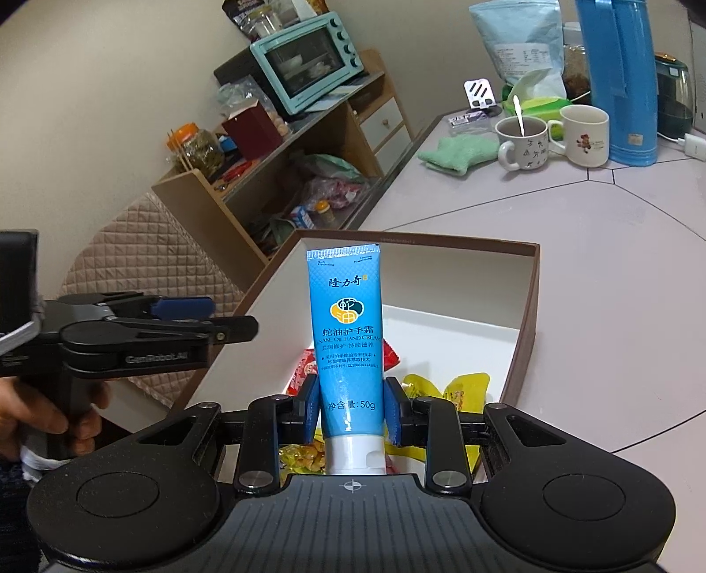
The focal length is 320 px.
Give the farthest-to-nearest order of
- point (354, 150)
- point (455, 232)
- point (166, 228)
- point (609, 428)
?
point (354, 150) > point (166, 228) > point (455, 232) > point (609, 428)

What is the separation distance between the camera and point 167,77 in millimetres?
802

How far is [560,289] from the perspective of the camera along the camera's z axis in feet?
0.995

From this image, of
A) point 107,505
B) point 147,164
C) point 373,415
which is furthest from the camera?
point 147,164

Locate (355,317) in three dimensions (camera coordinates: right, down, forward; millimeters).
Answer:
(1, 4, 125)

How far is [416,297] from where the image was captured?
340 mm

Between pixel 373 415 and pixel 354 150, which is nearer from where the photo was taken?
pixel 373 415

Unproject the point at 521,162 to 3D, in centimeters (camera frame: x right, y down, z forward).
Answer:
(25.7, -21.7, 42.0)

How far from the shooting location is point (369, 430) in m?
0.122

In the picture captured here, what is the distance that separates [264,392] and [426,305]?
19.8 cm

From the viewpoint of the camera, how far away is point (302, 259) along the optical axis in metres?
0.358

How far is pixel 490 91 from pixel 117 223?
3.115 feet

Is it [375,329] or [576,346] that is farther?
[576,346]

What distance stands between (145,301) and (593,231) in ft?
1.567

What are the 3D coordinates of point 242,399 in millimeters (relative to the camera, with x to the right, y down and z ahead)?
(-115, 98, 319)

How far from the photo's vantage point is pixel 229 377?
0.995 feet

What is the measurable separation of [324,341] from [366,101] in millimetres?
1299

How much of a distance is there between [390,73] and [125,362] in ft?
4.488

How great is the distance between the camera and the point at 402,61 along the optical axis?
1.008 meters

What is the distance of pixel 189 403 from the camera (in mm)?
268

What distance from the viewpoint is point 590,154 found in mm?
360

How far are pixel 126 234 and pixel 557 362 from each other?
932 millimetres

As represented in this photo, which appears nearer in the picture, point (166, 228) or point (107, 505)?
point (107, 505)
